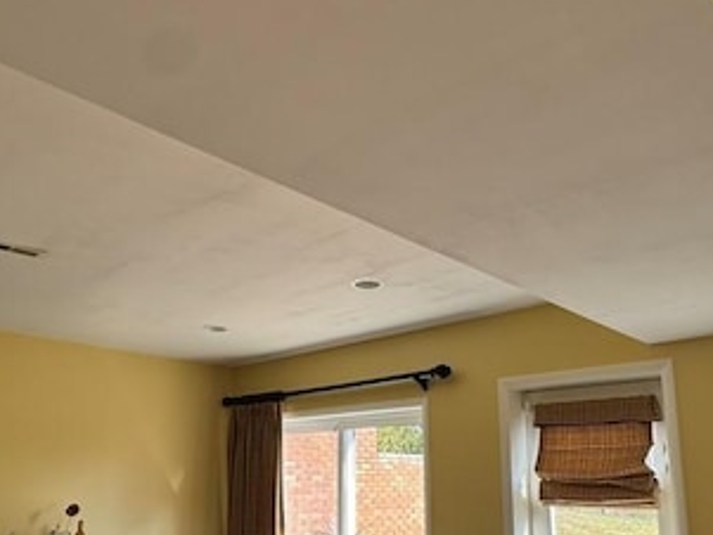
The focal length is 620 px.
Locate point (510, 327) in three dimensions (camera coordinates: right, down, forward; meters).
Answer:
(0.95, 0.41, 3.92)

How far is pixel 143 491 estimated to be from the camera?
16.0ft

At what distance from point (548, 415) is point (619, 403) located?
42 centimetres

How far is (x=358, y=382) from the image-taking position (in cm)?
462

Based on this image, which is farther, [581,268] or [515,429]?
[515,429]

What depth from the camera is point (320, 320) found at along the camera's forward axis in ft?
13.6

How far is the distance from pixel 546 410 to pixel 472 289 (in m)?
0.90

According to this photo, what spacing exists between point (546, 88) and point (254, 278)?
7.36ft

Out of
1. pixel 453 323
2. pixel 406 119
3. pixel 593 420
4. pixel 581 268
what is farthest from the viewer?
pixel 453 323

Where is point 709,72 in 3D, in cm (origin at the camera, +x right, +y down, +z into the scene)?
(62, -33, 121)

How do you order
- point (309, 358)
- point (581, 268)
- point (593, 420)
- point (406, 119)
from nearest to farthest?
point (406, 119)
point (581, 268)
point (593, 420)
point (309, 358)

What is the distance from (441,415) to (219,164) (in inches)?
102

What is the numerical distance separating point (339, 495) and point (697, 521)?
2570mm

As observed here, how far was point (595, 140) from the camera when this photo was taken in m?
1.42

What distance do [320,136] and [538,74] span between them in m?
0.43

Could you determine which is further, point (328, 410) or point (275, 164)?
point (328, 410)

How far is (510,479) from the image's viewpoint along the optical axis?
362 centimetres

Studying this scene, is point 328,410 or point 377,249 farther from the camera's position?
point 328,410

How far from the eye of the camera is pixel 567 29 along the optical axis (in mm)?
1100

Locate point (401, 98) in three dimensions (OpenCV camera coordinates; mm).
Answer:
(80, -307, 1249)

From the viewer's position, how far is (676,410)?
315cm

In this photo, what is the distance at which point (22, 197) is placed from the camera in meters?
2.31

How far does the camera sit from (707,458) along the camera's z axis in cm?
300
